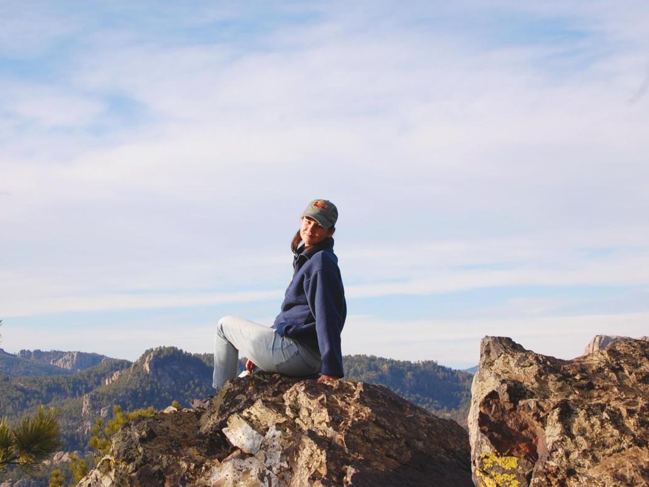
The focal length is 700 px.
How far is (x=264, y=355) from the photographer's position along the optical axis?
7.01 m

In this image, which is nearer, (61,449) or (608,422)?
(608,422)

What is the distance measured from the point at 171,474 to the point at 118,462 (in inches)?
24.6

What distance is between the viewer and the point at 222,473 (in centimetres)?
571

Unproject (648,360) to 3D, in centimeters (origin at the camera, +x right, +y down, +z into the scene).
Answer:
(244, 89, 535)

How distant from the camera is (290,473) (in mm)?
5491

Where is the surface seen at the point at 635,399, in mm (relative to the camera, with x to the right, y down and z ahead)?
(2125, 1071, 4851)

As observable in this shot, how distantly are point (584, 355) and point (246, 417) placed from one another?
114 inches

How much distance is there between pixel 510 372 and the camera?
17.1 feet

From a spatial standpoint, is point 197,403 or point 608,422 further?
point 197,403

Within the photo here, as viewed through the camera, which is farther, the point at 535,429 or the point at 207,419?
the point at 207,419

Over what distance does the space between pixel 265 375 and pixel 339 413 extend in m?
1.26

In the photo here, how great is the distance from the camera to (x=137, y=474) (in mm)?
6007

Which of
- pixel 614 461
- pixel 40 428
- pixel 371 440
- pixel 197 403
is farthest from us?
pixel 40 428

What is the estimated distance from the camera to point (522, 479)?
15.5ft

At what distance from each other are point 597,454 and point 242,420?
2914 mm

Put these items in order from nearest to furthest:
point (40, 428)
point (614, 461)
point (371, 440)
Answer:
point (614, 461), point (371, 440), point (40, 428)

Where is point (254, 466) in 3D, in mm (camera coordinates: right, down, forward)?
(-562, 1800, 5641)

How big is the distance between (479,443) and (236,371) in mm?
3257

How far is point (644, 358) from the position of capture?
538 centimetres

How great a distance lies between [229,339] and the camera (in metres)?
7.33

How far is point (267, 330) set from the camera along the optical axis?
709 cm

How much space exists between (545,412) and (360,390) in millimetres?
1965
